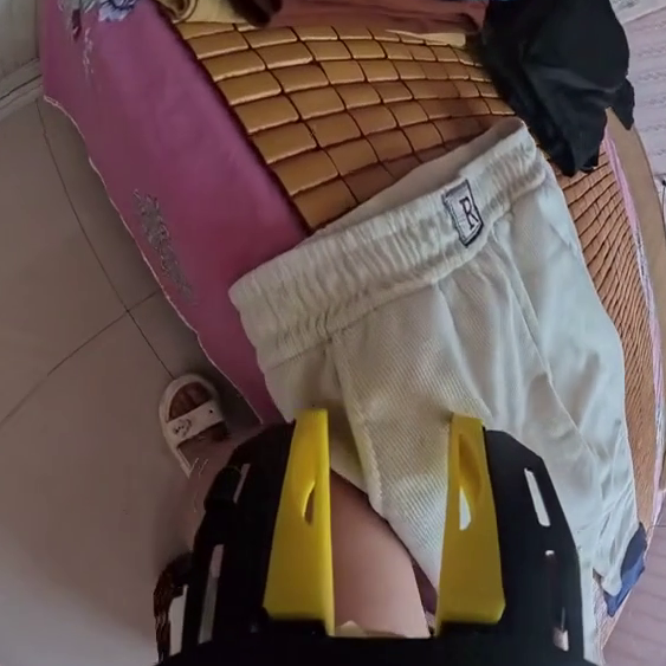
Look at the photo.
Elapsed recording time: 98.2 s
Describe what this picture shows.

A black and yellow gripper is held over a pair of pale shorts lying on a bed with a brown tiled mat and a pink sheet, with a sandalled foot on the floor to the left.

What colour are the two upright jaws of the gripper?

Yellow

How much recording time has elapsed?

The elapsed recording time is 98.2 s.

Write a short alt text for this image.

A gripper reaching towards pale shorts laid out on a bed.

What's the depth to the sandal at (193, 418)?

Looking through the camera, the sandal at (193, 418) is about 48 centimetres away.

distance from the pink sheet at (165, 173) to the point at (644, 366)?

The actual distance between the pink sheet at (165, 173) and the point at (644, 366) is close to 85 centimetres.

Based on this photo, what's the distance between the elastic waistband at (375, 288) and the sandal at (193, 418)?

The elastic waistband at (375, 288) and the sandal at (193, 418) are 42 centimetres apart.

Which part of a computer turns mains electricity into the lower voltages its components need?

The power supply unit

